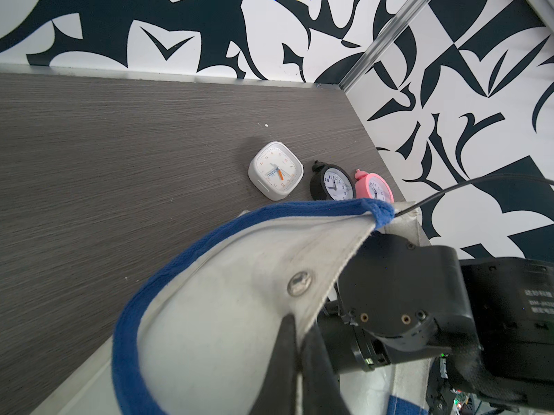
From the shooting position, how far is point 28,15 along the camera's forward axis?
313 millimetres

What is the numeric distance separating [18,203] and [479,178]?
0.898 meters

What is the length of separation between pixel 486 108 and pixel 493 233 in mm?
319

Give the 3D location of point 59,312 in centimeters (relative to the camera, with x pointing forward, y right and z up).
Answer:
(26.3, -22.5, -10.2)

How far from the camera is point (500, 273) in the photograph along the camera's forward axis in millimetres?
145

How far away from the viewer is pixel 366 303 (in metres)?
0.124

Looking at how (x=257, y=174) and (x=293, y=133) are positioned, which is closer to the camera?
(x=257, y=174)

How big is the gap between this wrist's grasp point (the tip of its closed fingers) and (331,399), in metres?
0.037

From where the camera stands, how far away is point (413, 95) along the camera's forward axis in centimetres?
66.4

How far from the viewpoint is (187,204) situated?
0.371 metres

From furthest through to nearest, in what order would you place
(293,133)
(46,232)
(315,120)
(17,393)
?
(315,120)
(293,133)
(46,232)
(17,393)

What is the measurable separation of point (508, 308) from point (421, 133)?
678mm

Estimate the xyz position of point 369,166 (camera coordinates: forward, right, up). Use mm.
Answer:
(679, 281, 116)

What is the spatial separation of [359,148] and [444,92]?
0.870 ft

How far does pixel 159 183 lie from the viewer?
14.30 inches

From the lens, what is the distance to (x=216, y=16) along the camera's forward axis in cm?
41.9

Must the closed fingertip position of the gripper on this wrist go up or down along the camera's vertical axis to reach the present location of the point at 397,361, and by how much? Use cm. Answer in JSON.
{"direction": "down", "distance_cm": 6.1}

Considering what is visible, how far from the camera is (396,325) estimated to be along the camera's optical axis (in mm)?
112

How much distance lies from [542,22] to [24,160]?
93.0cm

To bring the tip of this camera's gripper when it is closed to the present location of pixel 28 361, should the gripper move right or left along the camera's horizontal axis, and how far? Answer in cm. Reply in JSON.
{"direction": "left", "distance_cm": 24.0}

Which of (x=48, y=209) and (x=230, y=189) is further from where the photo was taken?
(x=230, y=189)

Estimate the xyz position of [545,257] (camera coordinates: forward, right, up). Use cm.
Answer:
(53.7, 67.4, -11.9)

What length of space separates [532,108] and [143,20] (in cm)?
80.8

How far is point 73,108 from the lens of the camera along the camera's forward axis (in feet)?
1.135

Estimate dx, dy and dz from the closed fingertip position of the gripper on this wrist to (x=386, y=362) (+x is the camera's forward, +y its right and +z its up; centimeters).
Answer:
(7.6, 7.5, -6.2)

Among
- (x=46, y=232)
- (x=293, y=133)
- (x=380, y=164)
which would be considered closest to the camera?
(x=46, y=232)

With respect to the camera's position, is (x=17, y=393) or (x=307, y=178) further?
(x=307, y=178)
